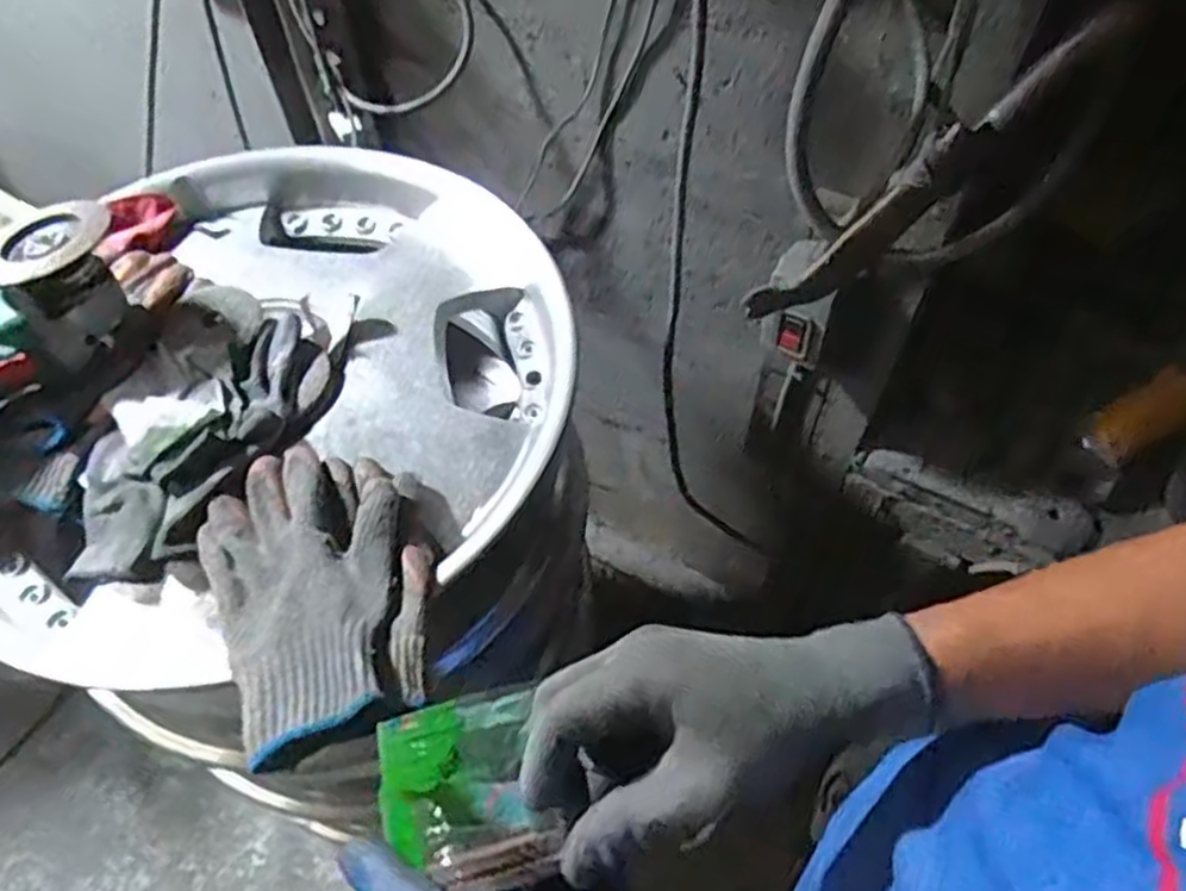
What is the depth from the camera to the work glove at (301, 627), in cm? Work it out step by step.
Edges: (293, 445), (293, 766)
Real size across the line of sight ≈ 20.6 cm
Size in the image = 766 - 445 = 321 px
Focal length ≈ 850 px
Distance = focal length · real size / size in the image = 850 · 20.6 / 321 = 54.5 cm
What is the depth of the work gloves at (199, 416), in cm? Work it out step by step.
Edges: (285, 310), (84, 583)
Real size across the line of sight ≈ 25.2 cm
Size in the image = √((285 - 84)² + (583 - 310)²) = 339 px
Distance = focal length · real size / size in the image = 850 · 25.2 / 339 = 63.2 cm
